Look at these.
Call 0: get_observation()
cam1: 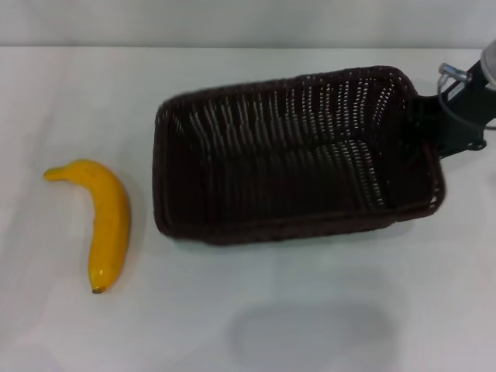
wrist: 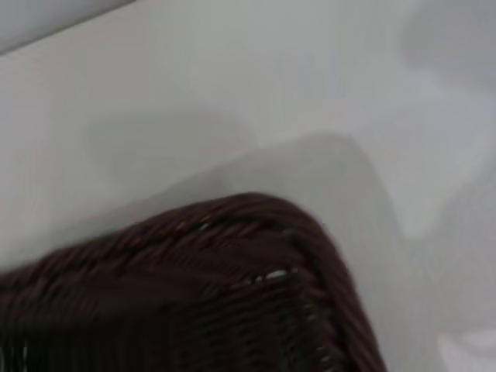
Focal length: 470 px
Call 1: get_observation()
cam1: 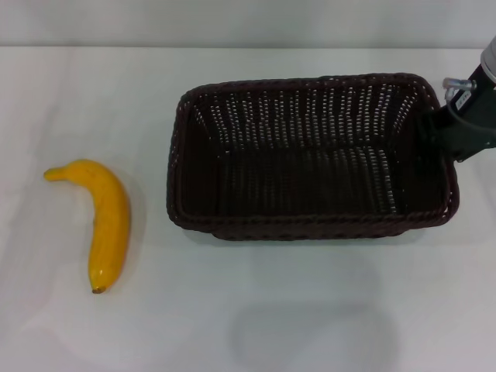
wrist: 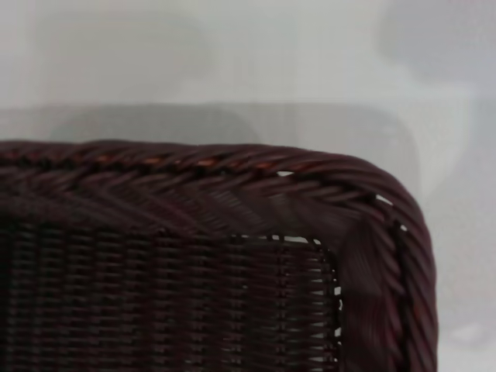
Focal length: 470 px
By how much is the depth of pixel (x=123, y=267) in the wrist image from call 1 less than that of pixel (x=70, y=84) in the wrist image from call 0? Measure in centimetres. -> 10.0 centimetres
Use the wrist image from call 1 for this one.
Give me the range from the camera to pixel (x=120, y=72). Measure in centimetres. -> 32.5 centimetres
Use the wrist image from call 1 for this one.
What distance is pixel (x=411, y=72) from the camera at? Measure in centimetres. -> 30.1 centimetres
